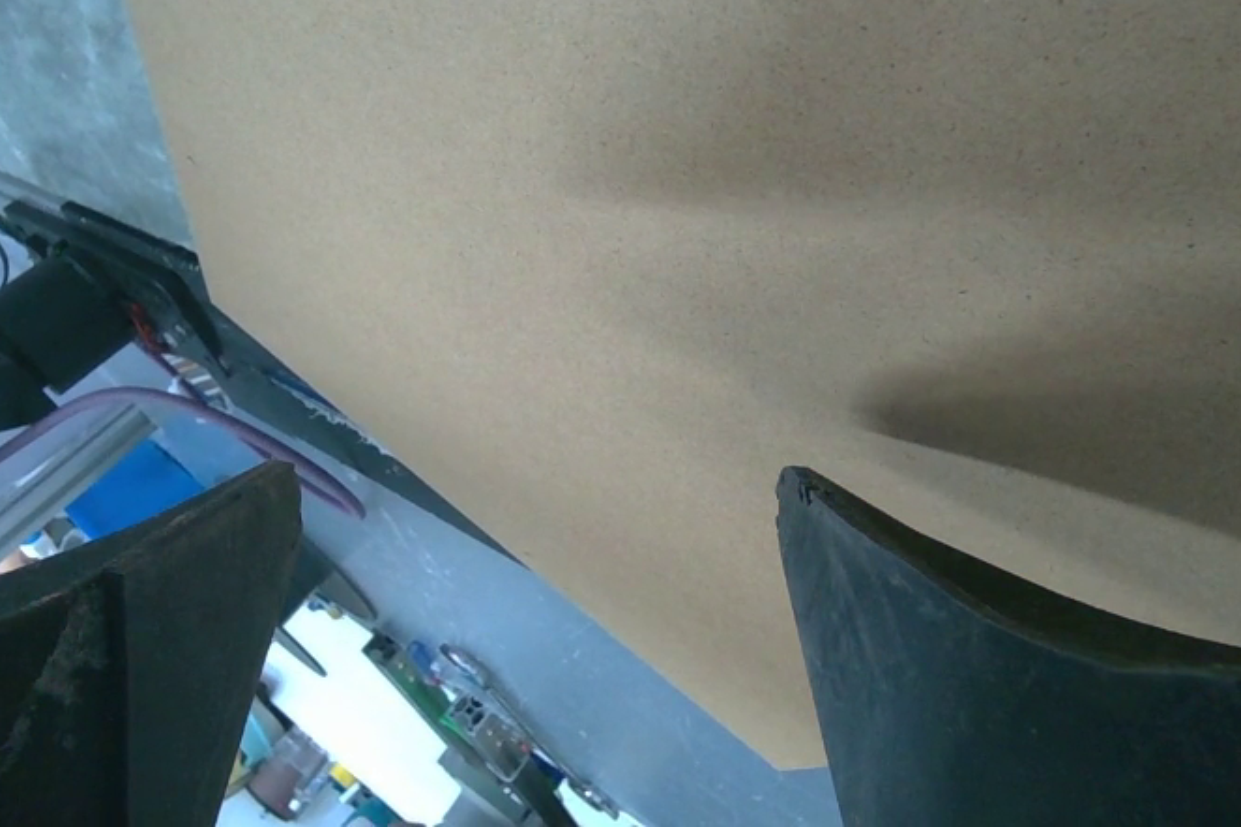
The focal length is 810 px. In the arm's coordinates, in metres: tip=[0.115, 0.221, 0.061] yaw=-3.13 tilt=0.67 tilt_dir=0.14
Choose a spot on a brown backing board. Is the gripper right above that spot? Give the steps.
Brown backing board: pixel (682, 210)
Spot straight below the gripper: (677, 321)
Error right in the picture ≈ -0.003 m
Error up in the picture ≈ 0.029 m
Picture right, in the arm's axes = (cos(yaw), sin(yaw)) = (cos(-3.13), sin(-3.13)) = (-1.000, -0.012)
Picture up, in the arm's axes = (-sin(yaw), cos(yaw)) = (0.012, -1.000)
Move = error right × picture right + error up × picture up = -0.003 × (-1.000, -0.012) + 0.029 × (0.012, -1.000) = (0.003, -0.029) m
New position = tip + move = (0.115, 0.221) + (0.003, -0.029) = (0.118, 0.192) m
Length of the move = √(0.003² + (-0.029)²) = 0.029 m
Lined up (within 0.02 m)? 0.029 ≥ 0.02, so no
